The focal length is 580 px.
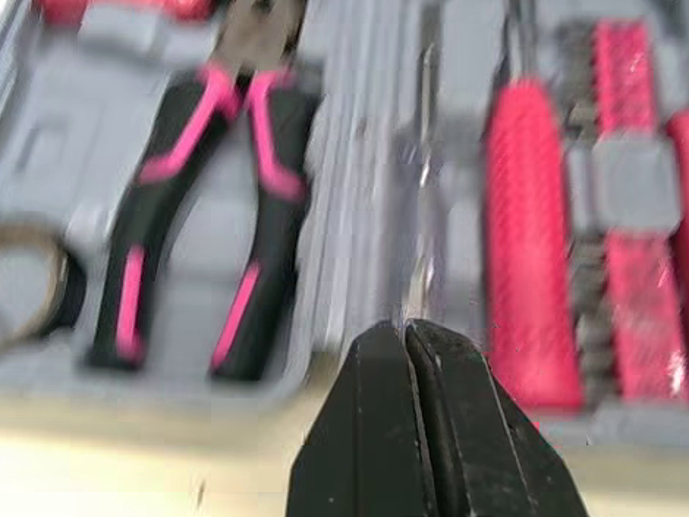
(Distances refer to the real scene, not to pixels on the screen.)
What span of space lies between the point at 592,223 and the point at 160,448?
0.436 feet

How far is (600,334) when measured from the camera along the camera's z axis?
0.476 feet

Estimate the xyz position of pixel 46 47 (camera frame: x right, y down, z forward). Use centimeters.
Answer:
(-10.8, -7.6, 21.0)

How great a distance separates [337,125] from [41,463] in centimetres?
12.6

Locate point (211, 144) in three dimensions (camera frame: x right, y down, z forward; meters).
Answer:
(-0.041, -0.036, 0.181)

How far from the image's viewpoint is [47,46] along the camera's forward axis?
0.688ft

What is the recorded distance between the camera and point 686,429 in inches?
5.22

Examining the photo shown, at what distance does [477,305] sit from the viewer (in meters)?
0.154

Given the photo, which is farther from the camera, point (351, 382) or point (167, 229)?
point (167, 229)

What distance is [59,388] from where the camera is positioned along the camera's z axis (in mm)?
142

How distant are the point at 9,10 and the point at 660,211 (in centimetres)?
22.1

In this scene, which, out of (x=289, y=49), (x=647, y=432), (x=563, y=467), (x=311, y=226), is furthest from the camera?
(x=289, y=49)

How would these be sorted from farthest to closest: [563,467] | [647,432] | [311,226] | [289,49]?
[289,49]
[311,226]
[647,432]
[563,467]

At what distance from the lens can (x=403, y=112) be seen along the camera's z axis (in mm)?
174

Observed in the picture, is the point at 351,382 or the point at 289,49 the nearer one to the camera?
the point at 351,382

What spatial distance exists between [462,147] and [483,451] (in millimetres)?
130

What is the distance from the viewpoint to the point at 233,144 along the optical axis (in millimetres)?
183

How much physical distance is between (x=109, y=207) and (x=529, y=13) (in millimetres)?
148

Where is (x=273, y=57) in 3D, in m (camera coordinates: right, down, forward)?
(-0.023, -0.065, 0.187)

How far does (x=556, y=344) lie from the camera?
0.461 ft

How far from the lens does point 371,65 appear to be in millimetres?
179

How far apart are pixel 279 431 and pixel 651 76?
15.5cm
